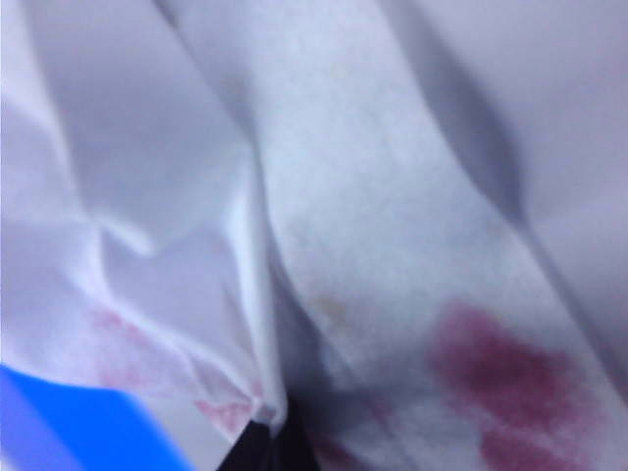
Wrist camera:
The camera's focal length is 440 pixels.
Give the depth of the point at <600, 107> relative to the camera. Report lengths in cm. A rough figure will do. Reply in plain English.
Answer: The point at <600, 107> appears at a camera distance of 6 cm.
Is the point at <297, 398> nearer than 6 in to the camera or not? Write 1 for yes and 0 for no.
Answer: 1
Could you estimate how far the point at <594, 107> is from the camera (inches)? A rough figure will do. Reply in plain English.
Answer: The range from the camera to the point at <594, 107> is 2 in.
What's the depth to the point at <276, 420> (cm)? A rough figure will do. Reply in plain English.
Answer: The point at <276, 420> lies at roughly 9 cm from the camera.
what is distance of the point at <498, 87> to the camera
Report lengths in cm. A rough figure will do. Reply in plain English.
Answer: The point at <498, 87> has a depth from the camera of 6 cm.
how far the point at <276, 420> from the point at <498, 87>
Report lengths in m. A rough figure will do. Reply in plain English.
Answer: A straight line from the point at <276, 420> to the point at <498, 87> would be 0.07 m long.
